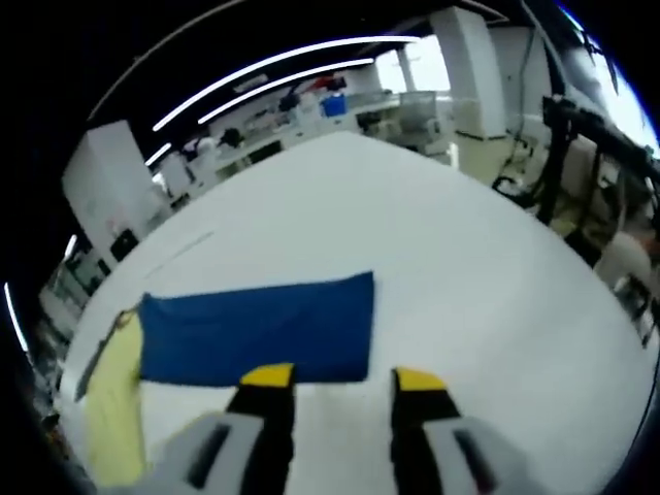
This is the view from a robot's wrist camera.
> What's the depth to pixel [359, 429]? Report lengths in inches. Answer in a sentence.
Pixel [359, 429] sits 4.0 inches from the camera.
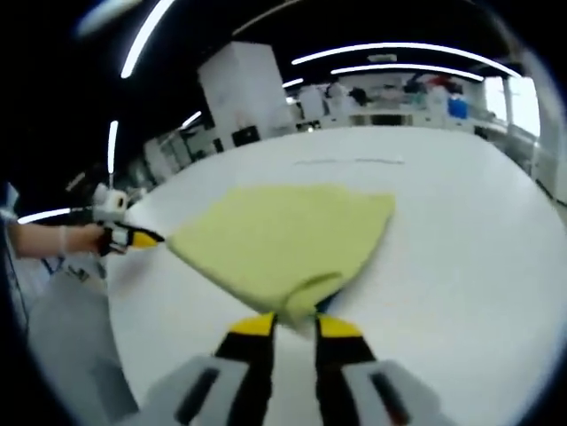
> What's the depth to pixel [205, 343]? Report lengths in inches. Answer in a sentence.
Pixel [205, 343] sits 5.3 inches from the camera.
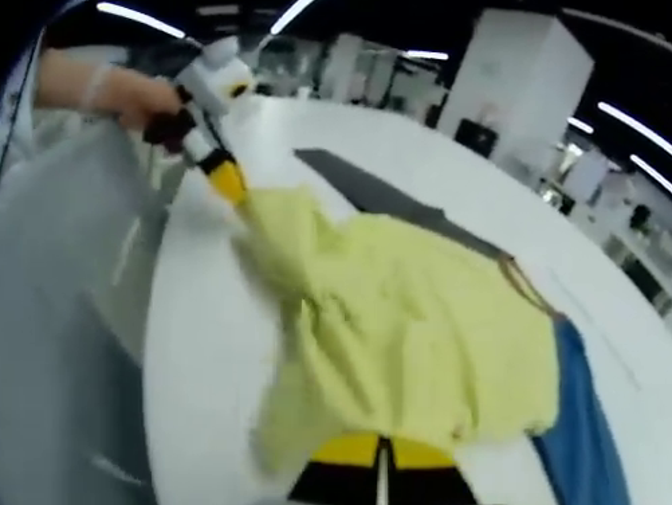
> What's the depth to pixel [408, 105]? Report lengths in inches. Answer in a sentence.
Pixel [408, 105] sits 203.6 inches from the camera.
